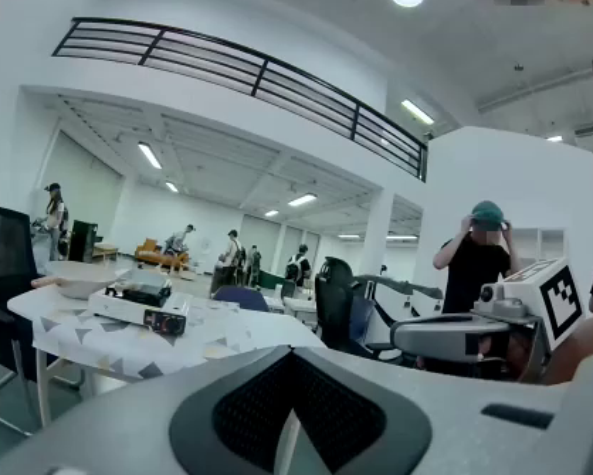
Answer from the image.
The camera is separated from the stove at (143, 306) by 58.0 centimetres.
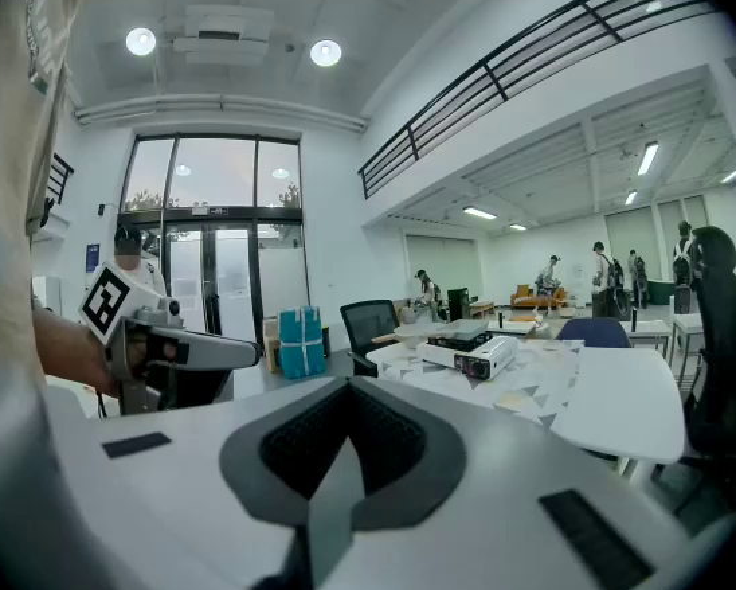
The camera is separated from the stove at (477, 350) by 68.7 centimetres.
